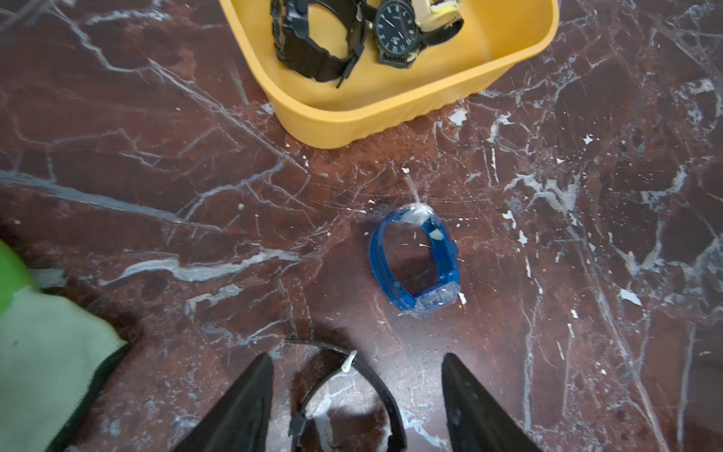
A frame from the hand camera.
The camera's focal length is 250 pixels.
**From the camera's spot, on which side of the black strap watch at column 299, row 52 should I tell someone to look for the blue watch at column 418, row 305, right or left?**
right

**If you tore the picture into two strips with a vertical tear separating the blue watch at column 418, row 305 from the black strap watch at column 299, row 52, which strip would the black strap watch at column 299, row 52 be on, the right or left strip?**
left

